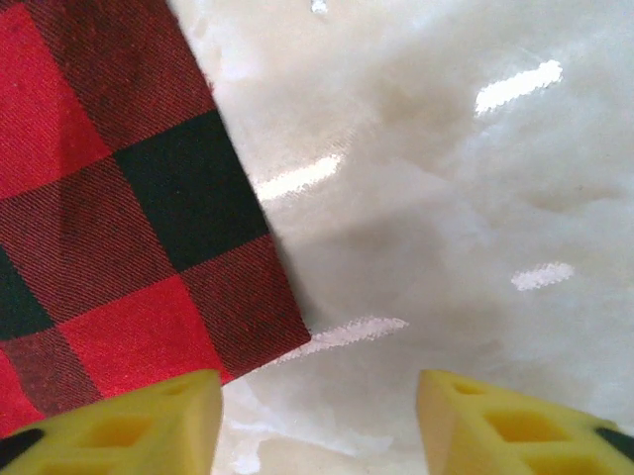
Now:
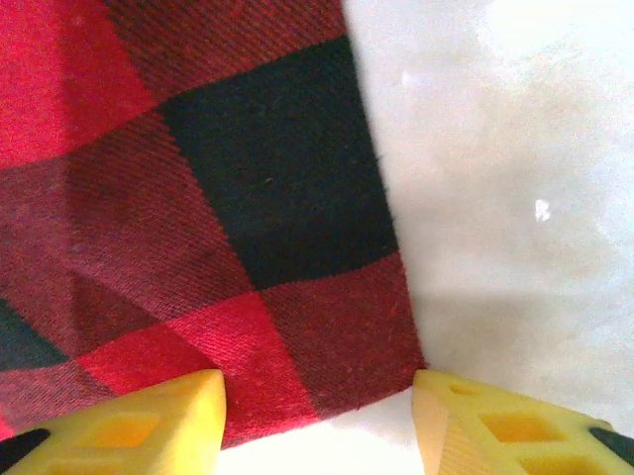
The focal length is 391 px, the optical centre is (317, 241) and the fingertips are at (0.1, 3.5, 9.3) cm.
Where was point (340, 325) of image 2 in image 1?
[236, 292]
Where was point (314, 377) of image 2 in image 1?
[224, 338]
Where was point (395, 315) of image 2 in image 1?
[272, 280]
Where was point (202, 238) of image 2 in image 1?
[141, 236]
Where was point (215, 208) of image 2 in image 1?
[148, 216]
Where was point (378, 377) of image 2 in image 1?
[269, 337]
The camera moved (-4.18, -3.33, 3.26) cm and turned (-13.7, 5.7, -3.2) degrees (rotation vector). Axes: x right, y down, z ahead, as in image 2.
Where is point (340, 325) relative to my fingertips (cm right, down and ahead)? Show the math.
Match in image 1: (236, 292)
Lens distortion: small
With the camera's turn undone = (236, 292) rotated by (13.7, -5.7, 3.2) degrees = (194, 192)
Parallax in x = 194 - 340 = -146 px
Pixels from centre = 194 - 317 = -123 px
Depth = (focal length * move right - pixels from centre * move ahead) / parallax = (391 * (-4.18) - (-123) * 3.26) / (-146) = (-1634.38 - (-400.98)) / (-146) = -1233.4 / (-146) = 8.4 cm
Right of the camera = (x - centre x) * depth / focal length = (340 - 317) * 8.4 / 391 = 0.5 cm
Down from the camera = (y - centre y) * depth / focal length = (325 - 241) * 8.4 / 391 = 1.8 cm
From the fingertips = (right, down, depth) - fingertips = (0.5, 1.8, 8.4) - (0.1, 3.5, 9.3) = (0.4, -1.7, -0.9) cm
Between the fingers? no
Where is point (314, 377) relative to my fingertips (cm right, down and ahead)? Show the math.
Match in image 1: (224, 338)
Lens distortion: small
With the camera's turn undone = (224, 338) rotated by (13.7, -5.7, 3.2) degrees = (182, 238)
Parallax in y = 238 - 377 = -139 px
Pixels from centre = 238 - 241 = -3 px
Depth = (focal length * move down - pixels from centre * move ahead) / parallax = (391 * (-3.33) - (-3) * 3.26) / (-139) = (-1302.03 - (-9.78)) / (-139) = -1292.25 / (-139) = 9.3 cm
Right of the camera = (x - centre x) * depth / focal length = (314 - 317) * 9.3 / 391 = -0.1 cm
Down from the camera = (y - centre y) * depth / focal length = (377 - 241) * 9.3 / 391 = 3.2 cm
From the fingertips = (right, down, depth) - fingertips = (-0.1, 3.2, 9.3) - (0.1, 3.5, 9.3) = (-0.2, -0.3, 0.0) cm
Between the fingers? yes
